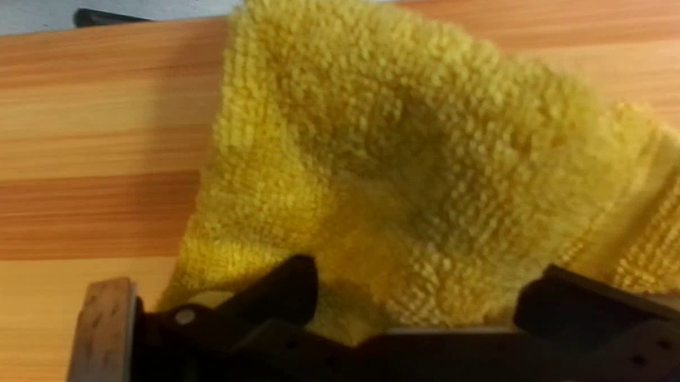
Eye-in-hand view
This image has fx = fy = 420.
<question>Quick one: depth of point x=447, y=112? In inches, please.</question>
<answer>approximately 4.1 in</answer>
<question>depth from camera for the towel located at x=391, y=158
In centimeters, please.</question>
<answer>approximately 11.6 cm</answer>
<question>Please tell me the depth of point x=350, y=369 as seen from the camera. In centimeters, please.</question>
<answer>approximately 7.7 cm</answer>
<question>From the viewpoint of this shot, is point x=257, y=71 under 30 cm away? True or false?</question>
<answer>true</answer>
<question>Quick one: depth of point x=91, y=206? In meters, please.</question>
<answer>approximately 0.141 m</answer>
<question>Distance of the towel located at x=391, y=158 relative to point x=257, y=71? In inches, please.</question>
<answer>approximately 1.7 in</answer>
